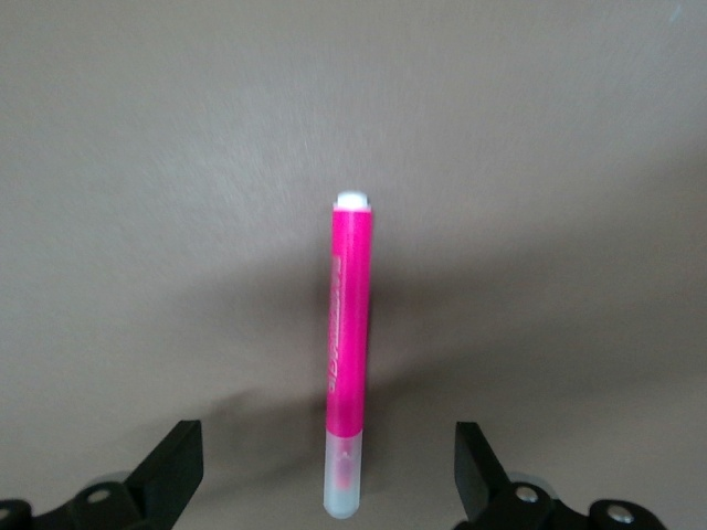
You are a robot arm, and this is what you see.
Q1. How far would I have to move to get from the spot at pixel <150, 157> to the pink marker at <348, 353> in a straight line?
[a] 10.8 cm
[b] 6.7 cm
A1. [a] 10.8 cm

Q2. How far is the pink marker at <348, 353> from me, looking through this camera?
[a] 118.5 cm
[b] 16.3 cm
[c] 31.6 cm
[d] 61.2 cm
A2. [b] 16.3 cm

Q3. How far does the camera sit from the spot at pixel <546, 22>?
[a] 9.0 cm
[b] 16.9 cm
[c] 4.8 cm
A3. [b] 16.9 cm

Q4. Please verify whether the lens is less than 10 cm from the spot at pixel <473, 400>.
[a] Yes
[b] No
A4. [b] No

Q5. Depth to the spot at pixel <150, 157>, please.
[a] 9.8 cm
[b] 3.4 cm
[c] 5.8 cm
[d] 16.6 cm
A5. [d] 16.6 cm

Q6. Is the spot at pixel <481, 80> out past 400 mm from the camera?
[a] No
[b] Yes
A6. [a] No

